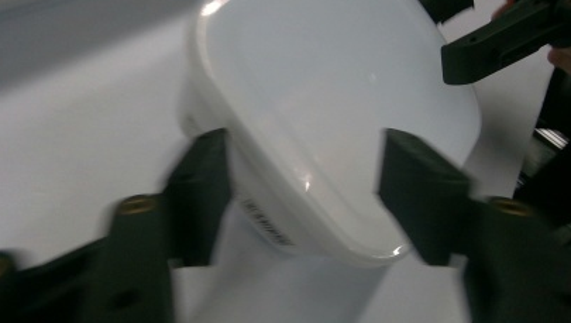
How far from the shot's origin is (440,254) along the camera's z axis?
0.253 ft

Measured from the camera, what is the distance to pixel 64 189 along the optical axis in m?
0.14

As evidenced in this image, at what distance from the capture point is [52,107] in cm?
15.2

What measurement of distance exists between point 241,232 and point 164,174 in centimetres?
4.9

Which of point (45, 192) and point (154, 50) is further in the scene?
point (154, 50)

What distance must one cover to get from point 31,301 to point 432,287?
0.18 metres

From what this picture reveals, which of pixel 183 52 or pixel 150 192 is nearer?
pixel 150 192

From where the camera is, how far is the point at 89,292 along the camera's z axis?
0.05 m

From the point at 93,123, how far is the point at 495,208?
17.2 centimetres

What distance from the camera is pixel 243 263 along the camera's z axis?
14.6cm

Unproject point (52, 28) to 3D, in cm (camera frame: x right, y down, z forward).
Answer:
(-13.3, -7.6, 17.3)

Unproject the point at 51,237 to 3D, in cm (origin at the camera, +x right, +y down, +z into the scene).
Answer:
(-9.7, 3.2, 12.6)

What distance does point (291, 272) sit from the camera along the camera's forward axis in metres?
0.15

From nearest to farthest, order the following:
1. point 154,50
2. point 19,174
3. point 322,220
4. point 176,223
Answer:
point 176,223
point 322,220
point 19,174
point 154,50

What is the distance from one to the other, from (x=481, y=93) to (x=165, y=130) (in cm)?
28.3

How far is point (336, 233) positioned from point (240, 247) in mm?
57

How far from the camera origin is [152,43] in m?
0.19

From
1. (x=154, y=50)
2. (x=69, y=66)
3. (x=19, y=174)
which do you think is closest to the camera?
(x=19, y=174)

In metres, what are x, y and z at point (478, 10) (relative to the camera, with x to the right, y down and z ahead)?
(0.234, -0.183, 0.367)

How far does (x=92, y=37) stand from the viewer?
0.587 ft

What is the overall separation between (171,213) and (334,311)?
0.11 metres

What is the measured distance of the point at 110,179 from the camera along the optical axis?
0.14 meters

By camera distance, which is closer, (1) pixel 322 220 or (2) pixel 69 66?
(1) pixel 322 220
